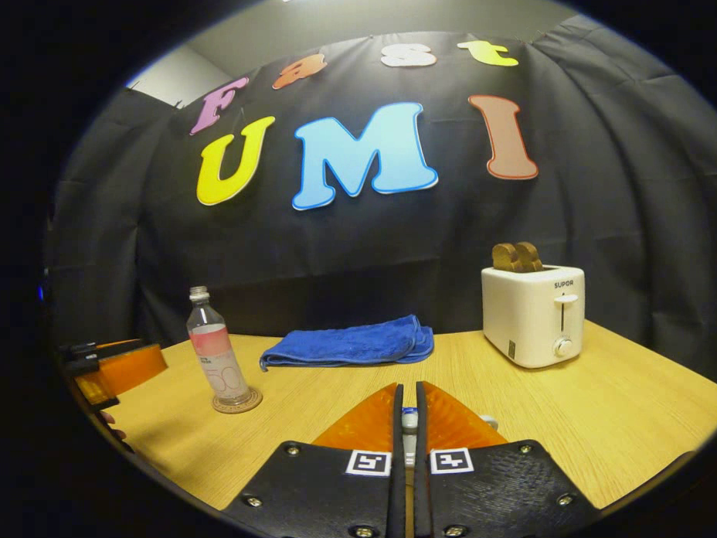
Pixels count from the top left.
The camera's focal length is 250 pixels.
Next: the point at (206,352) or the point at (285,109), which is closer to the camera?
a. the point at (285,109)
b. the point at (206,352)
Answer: b
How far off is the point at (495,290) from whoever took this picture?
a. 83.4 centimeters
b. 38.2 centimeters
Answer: b
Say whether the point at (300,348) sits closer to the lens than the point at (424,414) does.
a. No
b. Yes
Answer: a
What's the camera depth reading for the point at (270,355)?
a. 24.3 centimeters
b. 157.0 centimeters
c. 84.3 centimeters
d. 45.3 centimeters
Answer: d
